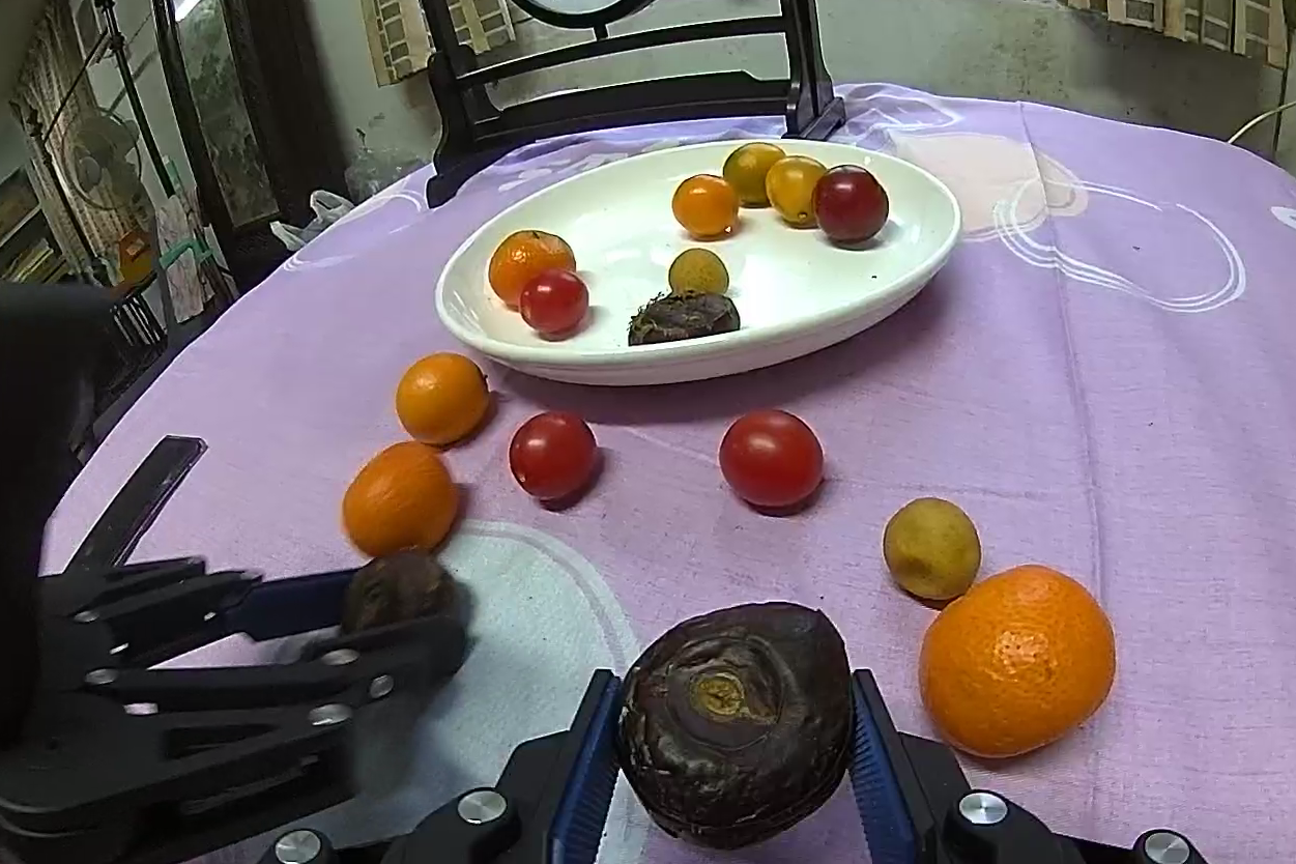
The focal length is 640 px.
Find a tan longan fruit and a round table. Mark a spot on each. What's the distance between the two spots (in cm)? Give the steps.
Tan longan fruit: pixel (930, 547), depth ≈ 15.7 cm
Round table: pixel (1249, 463), depth ≈ 17.5 cm
Gap in the image plane ≈ 13.9 cm
Depth gap = 17.5 − 15.7 = 1.8 cm
Straight-line distance = √(gap in the image plane² + depth gap²) = √(13.9² + 1.8²) = 14.0 cm
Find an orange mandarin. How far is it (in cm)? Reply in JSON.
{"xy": [1017, 660], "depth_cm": 11.6}
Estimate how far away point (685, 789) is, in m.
0.099
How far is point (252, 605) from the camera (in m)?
0.152
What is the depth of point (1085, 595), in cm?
12.1
